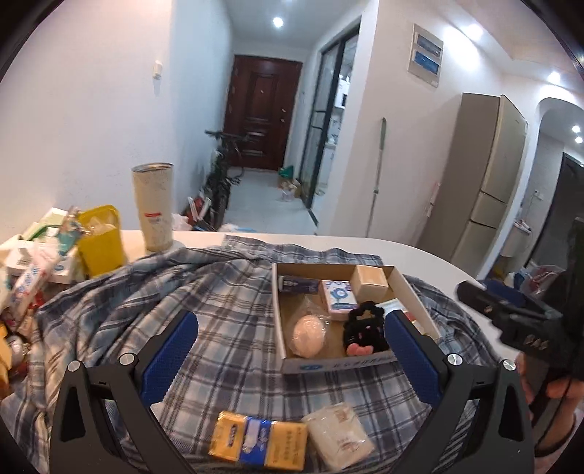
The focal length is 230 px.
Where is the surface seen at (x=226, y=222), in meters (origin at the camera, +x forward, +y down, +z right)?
(2.104, -0.225, -0.630)

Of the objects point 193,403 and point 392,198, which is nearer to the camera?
point 193,403

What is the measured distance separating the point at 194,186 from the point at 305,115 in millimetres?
1912

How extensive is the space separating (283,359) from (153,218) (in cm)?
33.0

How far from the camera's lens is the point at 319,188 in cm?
278.6

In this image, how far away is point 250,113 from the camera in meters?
3.369

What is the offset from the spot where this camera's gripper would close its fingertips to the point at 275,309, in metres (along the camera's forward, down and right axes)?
(0.150, 0.046, -0.020)

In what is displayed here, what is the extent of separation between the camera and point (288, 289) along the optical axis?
11.17 inches

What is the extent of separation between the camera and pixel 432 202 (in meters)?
1.671

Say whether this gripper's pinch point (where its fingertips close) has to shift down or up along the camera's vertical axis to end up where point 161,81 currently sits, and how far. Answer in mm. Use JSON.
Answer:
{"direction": "up", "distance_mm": 966}

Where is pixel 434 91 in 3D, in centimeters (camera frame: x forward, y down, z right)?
(116.9, -120.9, 111.7)

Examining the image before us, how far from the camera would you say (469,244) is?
1.386 meters

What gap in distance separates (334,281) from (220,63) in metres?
3.092

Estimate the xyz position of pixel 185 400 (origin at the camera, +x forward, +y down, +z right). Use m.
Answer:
(0.182, 0.168, -0.115)

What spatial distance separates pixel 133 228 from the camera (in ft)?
3.061

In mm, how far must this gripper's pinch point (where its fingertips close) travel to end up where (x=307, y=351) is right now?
144

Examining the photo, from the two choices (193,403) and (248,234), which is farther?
(248,234)

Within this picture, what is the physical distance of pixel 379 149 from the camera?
1.405m

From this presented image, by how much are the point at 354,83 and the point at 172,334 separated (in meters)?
1.795

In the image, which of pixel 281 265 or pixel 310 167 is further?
pixel 310 167

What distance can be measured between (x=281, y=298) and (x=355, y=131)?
137.7 centimetres

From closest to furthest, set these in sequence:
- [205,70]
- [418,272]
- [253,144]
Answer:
1. [418,272]
2. [205,70]
3. [253,144]

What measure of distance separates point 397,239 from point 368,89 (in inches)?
50.11

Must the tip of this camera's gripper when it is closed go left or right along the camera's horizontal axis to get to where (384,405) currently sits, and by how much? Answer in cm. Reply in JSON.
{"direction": "right", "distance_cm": 11.5}

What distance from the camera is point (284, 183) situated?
10.013 ft

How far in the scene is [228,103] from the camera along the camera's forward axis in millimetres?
3188

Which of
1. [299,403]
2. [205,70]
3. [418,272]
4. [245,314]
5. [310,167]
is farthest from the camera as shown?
[310,167]
